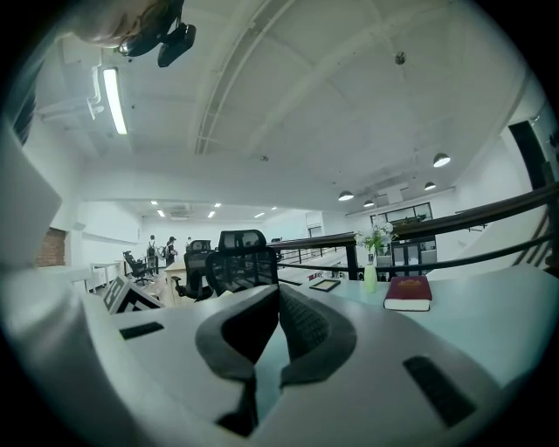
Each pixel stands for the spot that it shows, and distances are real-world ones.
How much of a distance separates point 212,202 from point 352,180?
16.709ft

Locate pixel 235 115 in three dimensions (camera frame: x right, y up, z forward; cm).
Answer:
(-87.1, 204.5, 205.9)

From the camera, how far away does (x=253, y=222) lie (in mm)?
5869

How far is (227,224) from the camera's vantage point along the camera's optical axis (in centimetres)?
574.3

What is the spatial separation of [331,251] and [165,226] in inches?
276.85

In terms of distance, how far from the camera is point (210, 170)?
2808 mm

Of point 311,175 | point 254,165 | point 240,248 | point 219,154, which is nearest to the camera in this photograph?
point 240,248

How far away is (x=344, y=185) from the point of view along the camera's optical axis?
5.205m

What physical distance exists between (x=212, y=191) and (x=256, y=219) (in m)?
3.236

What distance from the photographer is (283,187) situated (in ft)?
13.108

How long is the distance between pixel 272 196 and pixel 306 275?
253.1 centimetres

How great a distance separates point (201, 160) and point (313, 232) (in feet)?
15.022

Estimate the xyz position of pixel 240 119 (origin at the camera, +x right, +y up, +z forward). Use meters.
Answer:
(-0.793, 2.039, 2.168)

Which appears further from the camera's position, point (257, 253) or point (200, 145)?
point (200, 145)

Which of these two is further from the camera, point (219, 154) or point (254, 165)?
point (254, 165)

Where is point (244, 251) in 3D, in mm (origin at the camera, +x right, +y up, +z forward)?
(-248, -212, 889)

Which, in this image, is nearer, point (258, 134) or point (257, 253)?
point (257, 253)

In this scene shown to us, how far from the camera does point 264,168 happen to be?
11.907ft

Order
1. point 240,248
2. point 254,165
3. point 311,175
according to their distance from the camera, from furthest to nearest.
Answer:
point 311,175 → point 254,165 → point 240,248

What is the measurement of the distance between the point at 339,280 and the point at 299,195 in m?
3.875

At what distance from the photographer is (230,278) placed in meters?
0.756

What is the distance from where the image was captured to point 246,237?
3.069 feet

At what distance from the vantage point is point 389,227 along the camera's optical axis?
1.387ft
